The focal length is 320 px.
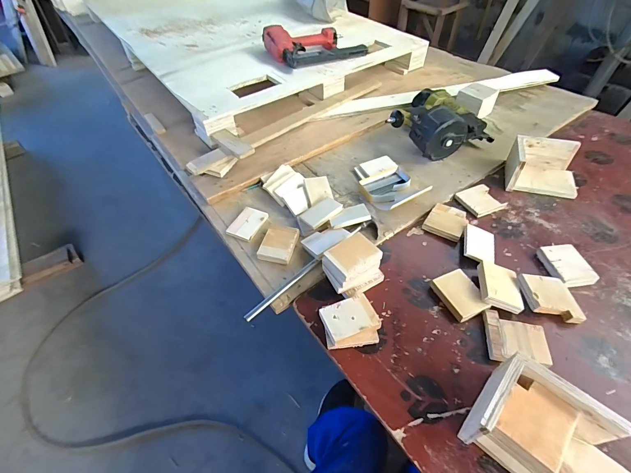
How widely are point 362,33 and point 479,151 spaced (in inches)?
26.09

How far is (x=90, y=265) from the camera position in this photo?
139.3cm

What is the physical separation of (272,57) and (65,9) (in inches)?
58.77

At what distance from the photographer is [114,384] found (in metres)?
1.15

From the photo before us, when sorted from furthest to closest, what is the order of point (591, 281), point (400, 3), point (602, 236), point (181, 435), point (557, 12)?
point (400, 3) > point (557, 12) > point (181, 435) > point (602, 236) > point (591, 281)

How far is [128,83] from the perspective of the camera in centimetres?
121.7

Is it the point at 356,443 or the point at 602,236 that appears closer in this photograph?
the point at 356,443

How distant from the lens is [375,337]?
0.56 metres

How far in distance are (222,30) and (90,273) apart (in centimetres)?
114.6

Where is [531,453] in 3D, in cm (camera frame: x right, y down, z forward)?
(27.0, 27.0, 39.8)

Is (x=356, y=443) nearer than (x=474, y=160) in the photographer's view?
Yes

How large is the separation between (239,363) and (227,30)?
1.31 meters

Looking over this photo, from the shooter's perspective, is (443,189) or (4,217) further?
(4,217)

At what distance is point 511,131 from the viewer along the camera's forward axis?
0.95 m

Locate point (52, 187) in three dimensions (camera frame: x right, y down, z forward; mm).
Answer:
(-1377, -259, 1671)

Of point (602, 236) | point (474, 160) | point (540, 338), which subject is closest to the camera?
point (540, 338)

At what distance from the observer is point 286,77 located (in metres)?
1.03

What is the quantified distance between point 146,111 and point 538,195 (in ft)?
3.90

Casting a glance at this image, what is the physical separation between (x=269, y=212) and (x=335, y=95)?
1.675 feet

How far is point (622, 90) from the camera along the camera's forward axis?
5.124 ft

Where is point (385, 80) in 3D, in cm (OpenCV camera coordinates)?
(26.0, -57.9, 118.5)

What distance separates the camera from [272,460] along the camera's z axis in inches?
38.37

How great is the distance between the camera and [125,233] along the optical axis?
5.179 feet
